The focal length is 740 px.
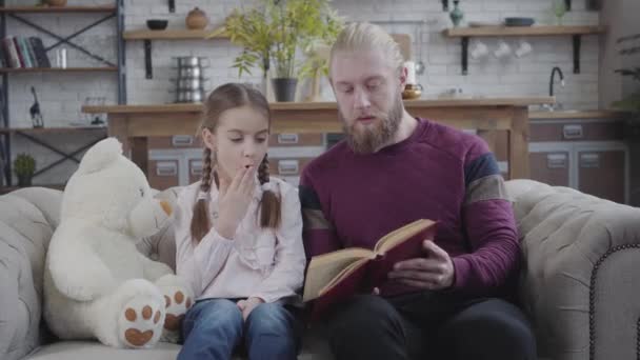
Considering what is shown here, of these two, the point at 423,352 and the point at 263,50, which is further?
the point at 263,50

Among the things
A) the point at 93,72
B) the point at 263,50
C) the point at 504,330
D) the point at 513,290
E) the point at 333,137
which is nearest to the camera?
the point at 504,330

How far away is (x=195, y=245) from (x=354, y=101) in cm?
49

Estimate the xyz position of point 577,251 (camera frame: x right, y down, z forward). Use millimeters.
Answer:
(497, 137, 1429)

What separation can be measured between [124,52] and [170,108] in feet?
11.1

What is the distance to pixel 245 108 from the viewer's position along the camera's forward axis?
1723 mm

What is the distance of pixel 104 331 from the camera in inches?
58.3

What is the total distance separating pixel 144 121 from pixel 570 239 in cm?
207

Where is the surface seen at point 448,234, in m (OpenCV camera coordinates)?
(0.29, 0.12, 1.68)

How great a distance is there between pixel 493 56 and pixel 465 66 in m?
0.26

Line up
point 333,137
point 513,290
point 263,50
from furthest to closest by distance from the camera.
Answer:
1. point 333,137
2. point 263,50
3. point 513,290

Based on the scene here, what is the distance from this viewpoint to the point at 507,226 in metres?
1.66

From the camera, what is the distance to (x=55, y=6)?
5.91 meters

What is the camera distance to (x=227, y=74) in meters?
6.18

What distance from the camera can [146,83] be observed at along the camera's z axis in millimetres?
6180

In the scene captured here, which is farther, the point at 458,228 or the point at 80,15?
the point at 80,15

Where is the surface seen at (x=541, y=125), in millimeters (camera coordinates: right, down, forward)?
(1591, -389, 5312)

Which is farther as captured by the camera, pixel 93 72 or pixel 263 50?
pixel 93 72

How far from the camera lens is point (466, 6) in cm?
614

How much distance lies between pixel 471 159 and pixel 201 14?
460cm

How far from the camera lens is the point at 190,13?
235 inches

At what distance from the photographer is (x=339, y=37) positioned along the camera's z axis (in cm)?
174

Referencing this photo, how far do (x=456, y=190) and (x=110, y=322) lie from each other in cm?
81
